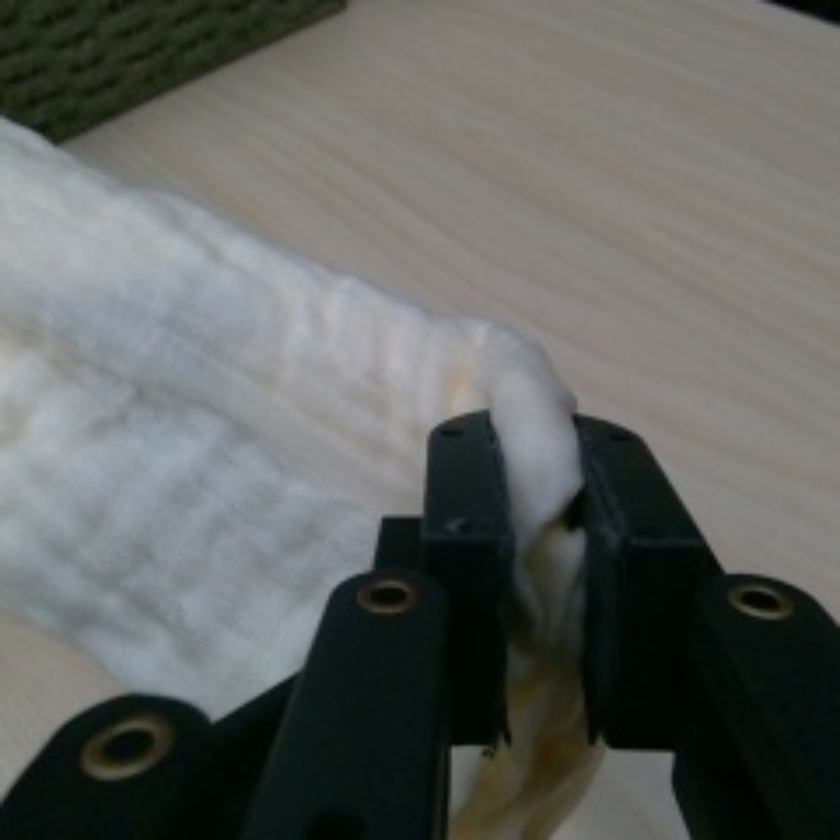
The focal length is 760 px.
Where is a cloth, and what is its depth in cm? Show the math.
Pixel: (68, 460)
Opposite edges: (17, 606), (185, 205)
Apparent size = sqrt((185 - 17)^2 + (606 - 205)^2) = 435 px
True size ≈ 5.5 cm
Depth = focal length * true size / apparent size = 760 * 5.5 / 435 = 9.6 cm
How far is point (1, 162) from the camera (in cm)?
9.4
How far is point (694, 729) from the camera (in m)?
0.07
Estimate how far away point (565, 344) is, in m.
0.26
